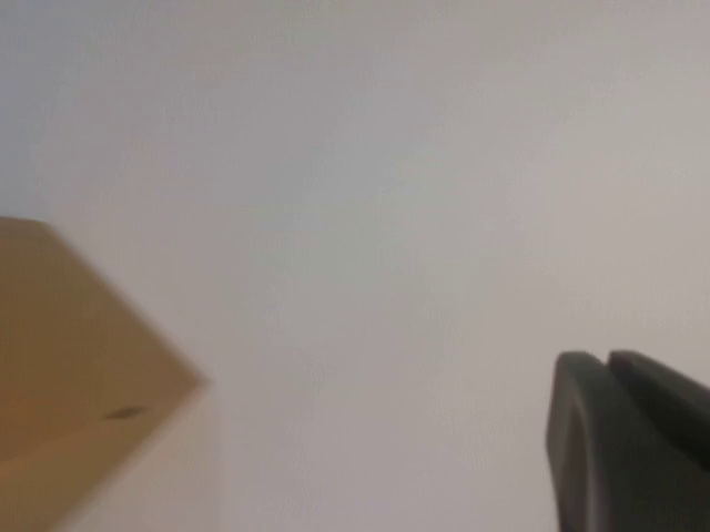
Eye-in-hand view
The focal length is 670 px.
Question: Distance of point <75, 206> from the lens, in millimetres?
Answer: 621

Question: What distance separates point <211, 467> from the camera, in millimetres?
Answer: 622

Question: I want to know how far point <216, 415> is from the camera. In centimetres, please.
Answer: 61.7

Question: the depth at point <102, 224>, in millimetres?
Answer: 616

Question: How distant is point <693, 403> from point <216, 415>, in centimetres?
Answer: 56.4

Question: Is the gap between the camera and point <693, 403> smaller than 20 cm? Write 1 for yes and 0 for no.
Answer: 1

